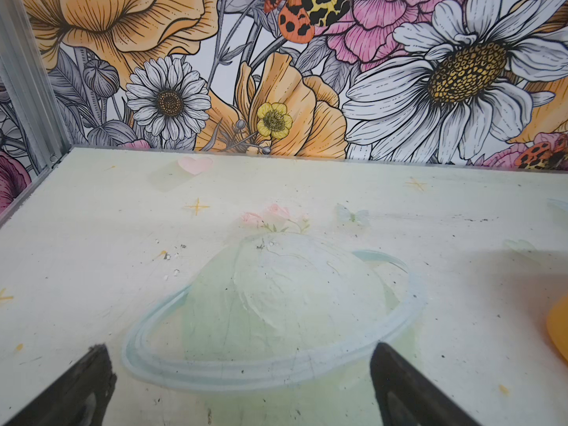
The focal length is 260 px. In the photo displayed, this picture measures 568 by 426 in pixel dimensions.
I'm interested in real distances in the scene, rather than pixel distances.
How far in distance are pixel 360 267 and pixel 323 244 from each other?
44 mm

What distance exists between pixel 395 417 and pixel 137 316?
0.629 ft

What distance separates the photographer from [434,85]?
0.444m

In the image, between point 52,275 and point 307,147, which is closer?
point 52,275

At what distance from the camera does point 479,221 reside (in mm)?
384

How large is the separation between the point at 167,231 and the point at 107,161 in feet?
0.564

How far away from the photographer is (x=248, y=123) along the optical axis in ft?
1.417

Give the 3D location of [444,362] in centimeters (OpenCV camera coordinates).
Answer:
(12.2, 10.9, 23.0)

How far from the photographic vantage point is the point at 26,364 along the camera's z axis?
0.160 metres

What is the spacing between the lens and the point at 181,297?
0.726 feet

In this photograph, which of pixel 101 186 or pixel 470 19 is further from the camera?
pixel 470 19

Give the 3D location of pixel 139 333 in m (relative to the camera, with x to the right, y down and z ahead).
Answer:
(-0.114, 0.088, 0.193)

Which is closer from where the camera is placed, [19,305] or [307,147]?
[19,305]

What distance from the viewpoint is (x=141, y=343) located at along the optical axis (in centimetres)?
18.8

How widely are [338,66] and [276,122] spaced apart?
11.5 cm

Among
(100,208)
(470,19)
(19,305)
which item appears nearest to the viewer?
(19,305)

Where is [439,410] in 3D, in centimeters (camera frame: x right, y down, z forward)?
(3.7, 4.5, 7.2)

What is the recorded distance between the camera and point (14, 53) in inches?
11.64

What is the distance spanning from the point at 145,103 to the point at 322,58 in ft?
0.902

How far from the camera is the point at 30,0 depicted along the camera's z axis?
0.289 m

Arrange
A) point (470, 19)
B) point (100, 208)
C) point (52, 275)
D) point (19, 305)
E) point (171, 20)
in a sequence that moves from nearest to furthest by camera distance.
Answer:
point (19, 305)
point (52, 275)
point (100, 208)
point (171, 20)
point (470, 19)

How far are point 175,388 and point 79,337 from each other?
3.35 inches

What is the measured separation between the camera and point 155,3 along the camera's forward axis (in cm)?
31.8
